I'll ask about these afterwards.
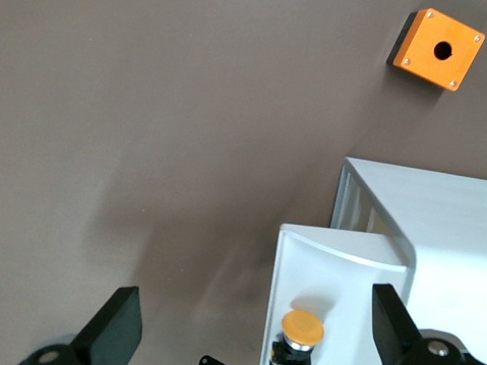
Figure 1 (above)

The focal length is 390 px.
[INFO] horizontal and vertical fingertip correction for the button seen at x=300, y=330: 2.7 cm to the right and 10.7 cm down
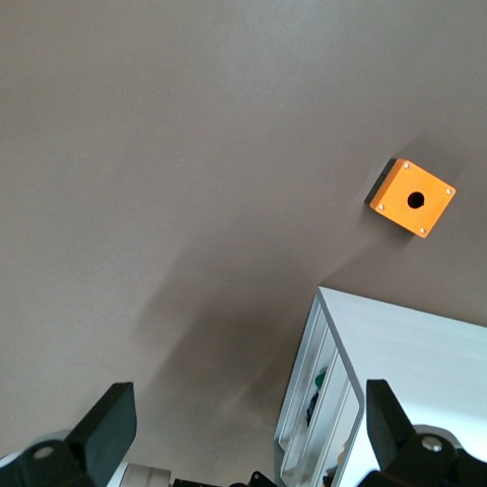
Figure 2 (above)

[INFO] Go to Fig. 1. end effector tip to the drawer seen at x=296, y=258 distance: 16.6 cm
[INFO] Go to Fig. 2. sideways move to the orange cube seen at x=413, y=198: 18.7 cm to the right
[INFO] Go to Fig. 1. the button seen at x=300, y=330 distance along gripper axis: 14.5 cm
